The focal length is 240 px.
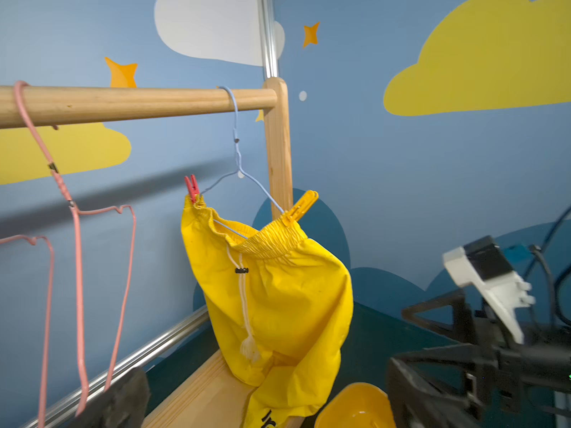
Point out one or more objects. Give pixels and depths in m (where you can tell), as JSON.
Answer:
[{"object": "blue hanger", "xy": [239, 165]}, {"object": "red clothespin", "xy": [191, 188], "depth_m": 0.451}, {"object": "yellow shorts", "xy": [271, 296], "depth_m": 0.375}, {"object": "yellow clothespin", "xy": [302, 209], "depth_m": 0.322}]

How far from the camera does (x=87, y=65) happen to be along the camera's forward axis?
402mm

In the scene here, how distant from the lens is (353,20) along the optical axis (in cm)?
57.9

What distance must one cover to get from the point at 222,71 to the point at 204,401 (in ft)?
2.33

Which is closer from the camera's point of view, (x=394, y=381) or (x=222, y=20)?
(x=394, y=381)

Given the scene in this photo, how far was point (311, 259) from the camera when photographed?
12.83 inches

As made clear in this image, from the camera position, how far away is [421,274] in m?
0.66

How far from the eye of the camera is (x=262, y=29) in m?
0.67

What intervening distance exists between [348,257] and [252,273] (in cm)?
47.1

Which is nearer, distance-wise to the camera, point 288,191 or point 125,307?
point 288,191

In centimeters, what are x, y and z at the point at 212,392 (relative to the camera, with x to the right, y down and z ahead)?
(-16.3, 37.1, 49.4)

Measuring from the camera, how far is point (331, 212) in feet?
2.55

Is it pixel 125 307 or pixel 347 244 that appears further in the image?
pixel 347 244

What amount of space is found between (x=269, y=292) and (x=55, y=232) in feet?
1.32

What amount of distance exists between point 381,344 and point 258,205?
0.51 m

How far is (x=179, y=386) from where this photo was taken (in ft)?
1.68

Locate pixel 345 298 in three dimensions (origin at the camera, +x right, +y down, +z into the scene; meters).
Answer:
(0.075, 0.102, 0.305)

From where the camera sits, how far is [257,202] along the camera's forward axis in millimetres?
793
